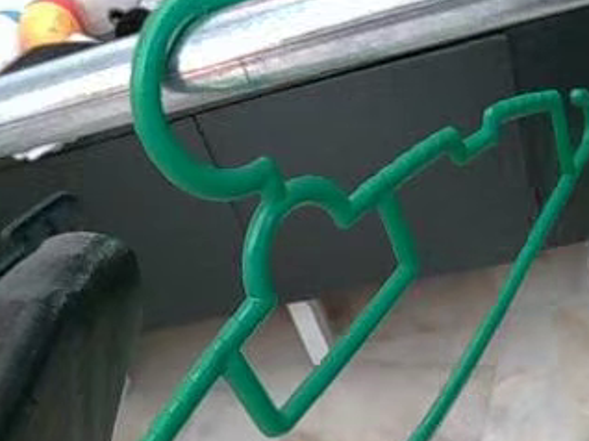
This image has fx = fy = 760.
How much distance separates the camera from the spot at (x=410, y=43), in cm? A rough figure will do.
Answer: 16
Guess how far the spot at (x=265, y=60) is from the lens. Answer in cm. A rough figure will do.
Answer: 17
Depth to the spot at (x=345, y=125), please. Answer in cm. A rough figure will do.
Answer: 88
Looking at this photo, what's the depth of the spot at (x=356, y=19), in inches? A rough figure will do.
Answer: 6
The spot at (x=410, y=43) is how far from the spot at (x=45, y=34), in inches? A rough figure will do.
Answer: 44
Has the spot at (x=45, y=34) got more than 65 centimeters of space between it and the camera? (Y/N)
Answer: Y
